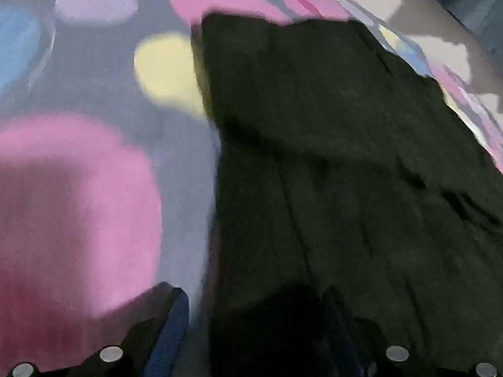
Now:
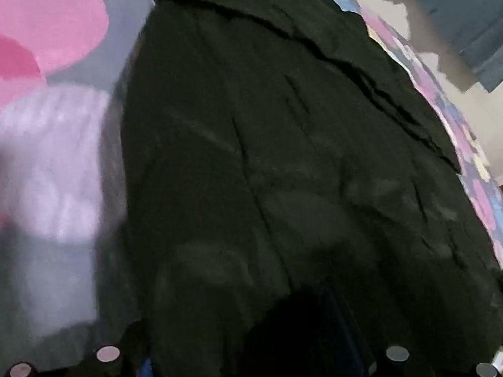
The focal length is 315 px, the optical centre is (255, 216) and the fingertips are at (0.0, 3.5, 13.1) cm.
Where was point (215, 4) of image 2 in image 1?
[307, 154]
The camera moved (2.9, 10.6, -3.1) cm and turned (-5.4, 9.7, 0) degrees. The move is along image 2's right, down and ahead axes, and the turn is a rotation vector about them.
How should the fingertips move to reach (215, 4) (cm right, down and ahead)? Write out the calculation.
Match in image 1: (307, 154)
Lens distortion: too large to triangulate
Estimated depth ≈ 20.3 cm
Right of the camera ≈ -3.2 cm
Down from the camera ≈ -16.6 cm
From the fingertips = (right, down, depth) − fingertips = (-3.2, -16.6, 20.3) − (0.0, 3.5, 13.1) = (-3.2, -20.1, 7.2) cm
Would the fingertips close on that exact spot? no
